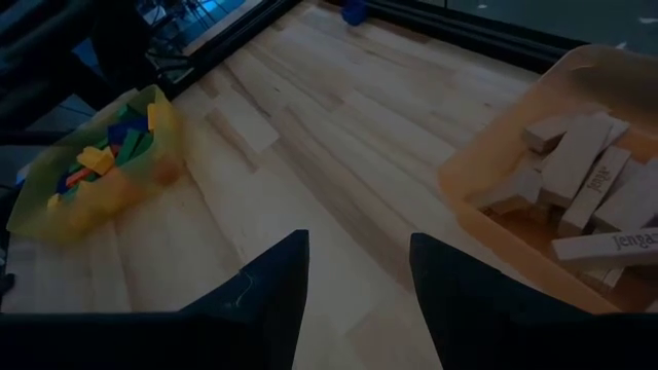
Q1. Would you say the end effector should go up or down, in its camera view, to point directly at the orange tray @ (601, 75)?
A1. up

Q2. Along the line the hand is pointing, how far ahead of the fingertips does the orange tray @ (601, 75) lie? Use cm. A rough figure will do.
A2. 21

Q3. How much does the wrist need to advance for the fingertips to be even with the tan wooden block @ (568, 165)? Use cm. A rough figure will do.
A3. 14

Q4. How far across, left or right, is the orange tray @ (601, 75) from the jaws? Use cm. A rough figure will do. Positive means left.
A4. -22

Q5. is the tan wooden block @ (568, 165) on the gripper's right side
A5. yes

